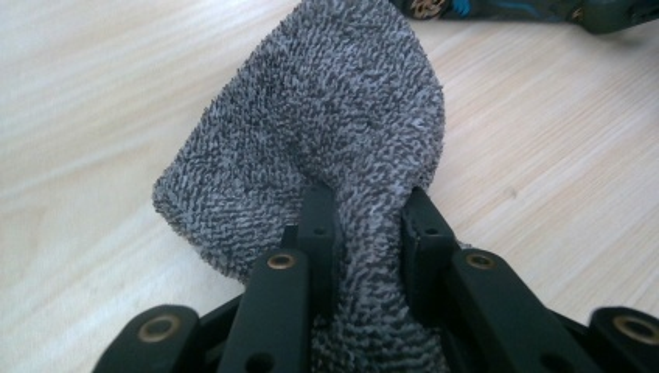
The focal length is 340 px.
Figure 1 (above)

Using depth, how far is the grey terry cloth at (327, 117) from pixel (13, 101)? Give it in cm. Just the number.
15.1

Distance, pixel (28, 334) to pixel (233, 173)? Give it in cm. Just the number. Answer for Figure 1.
10.1

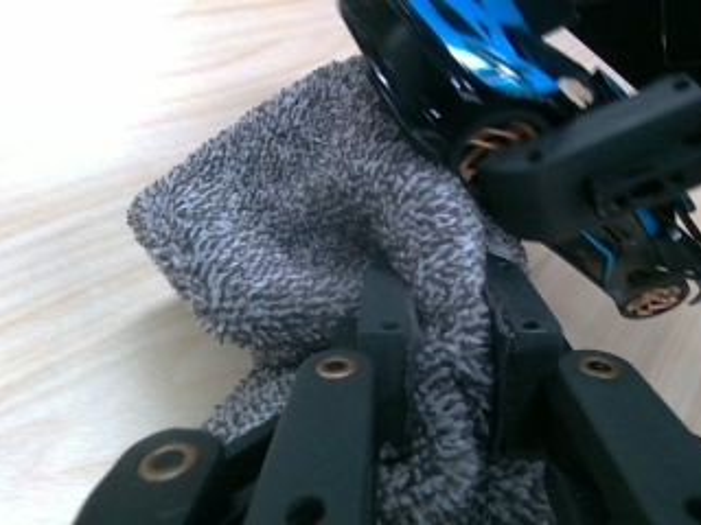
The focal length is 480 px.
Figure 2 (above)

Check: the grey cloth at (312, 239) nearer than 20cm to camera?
yep

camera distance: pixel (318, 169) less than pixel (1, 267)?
yep

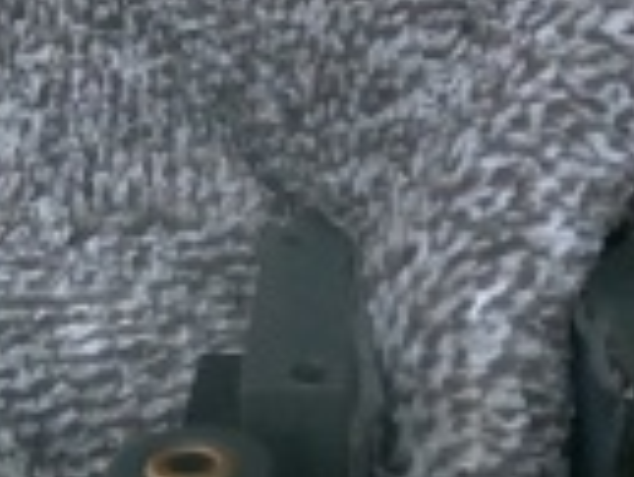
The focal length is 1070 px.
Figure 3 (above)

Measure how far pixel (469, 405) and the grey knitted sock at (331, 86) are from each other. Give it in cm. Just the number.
3.2

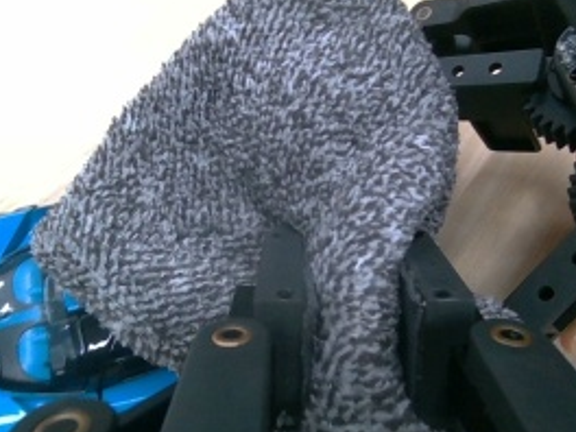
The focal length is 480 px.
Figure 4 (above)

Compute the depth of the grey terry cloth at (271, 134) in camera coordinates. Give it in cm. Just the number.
9.6

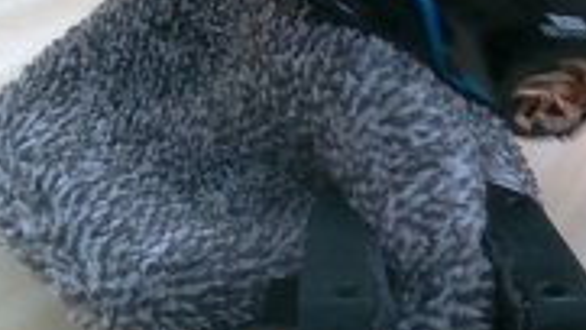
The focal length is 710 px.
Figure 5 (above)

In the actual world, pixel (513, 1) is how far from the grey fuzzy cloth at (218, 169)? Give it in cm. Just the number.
4.8

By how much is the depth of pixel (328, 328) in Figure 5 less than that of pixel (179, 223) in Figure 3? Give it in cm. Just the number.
3.4

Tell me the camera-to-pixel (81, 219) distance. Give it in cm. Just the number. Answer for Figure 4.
9.8

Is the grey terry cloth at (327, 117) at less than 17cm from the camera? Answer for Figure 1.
yep

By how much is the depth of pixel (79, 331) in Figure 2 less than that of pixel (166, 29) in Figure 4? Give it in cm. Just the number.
6.5

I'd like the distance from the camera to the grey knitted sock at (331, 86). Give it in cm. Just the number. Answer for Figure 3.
9.4

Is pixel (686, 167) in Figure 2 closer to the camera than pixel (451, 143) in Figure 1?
yep

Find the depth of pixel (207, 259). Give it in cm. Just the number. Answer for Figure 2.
10.0

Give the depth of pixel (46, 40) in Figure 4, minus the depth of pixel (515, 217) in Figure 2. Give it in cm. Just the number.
10.6

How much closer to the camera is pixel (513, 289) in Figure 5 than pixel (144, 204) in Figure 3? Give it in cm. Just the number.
3.3

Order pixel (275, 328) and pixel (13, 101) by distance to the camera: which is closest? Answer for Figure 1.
pixel (275, 328)

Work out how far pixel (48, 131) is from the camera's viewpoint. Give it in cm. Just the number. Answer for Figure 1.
14.7

